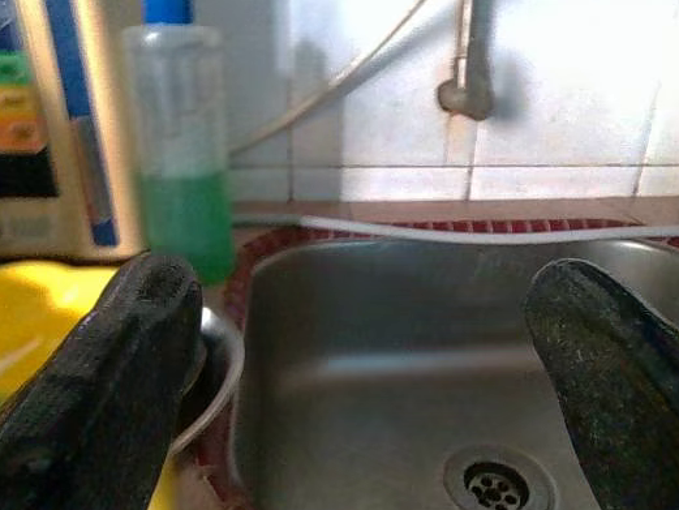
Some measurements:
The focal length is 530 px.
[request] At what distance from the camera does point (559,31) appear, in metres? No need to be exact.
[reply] 0.51
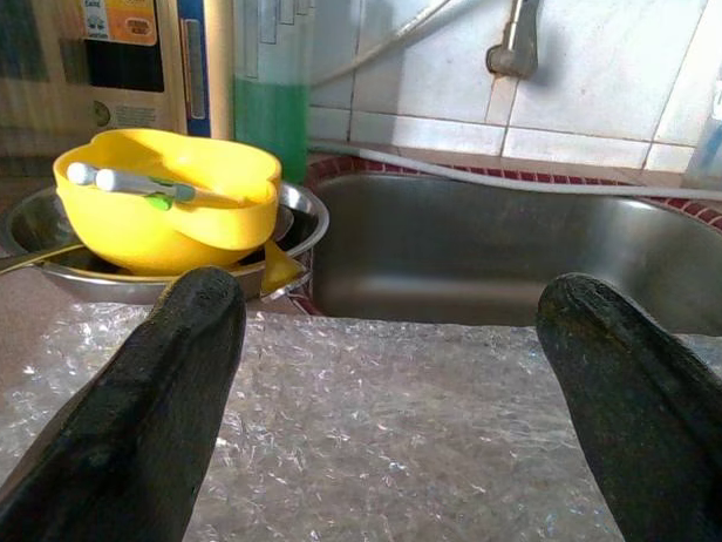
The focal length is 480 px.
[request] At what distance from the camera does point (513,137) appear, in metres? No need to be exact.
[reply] 0.57
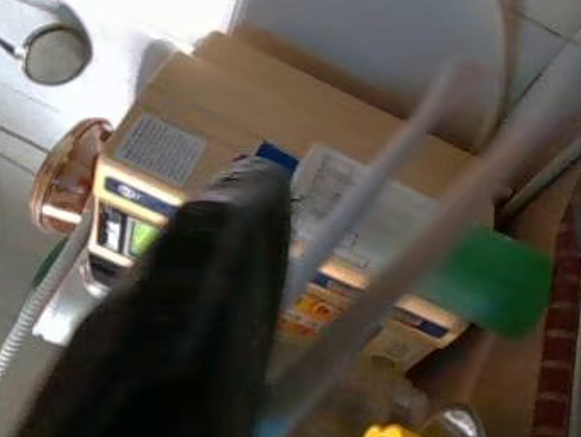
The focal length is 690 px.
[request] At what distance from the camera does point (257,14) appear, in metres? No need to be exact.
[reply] 0.55
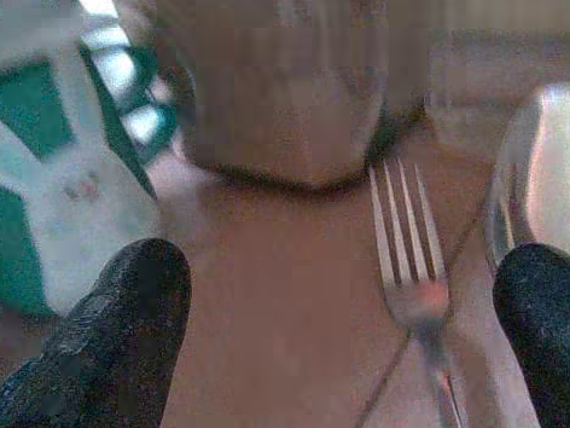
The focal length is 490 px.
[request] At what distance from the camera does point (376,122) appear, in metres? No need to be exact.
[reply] 0.21
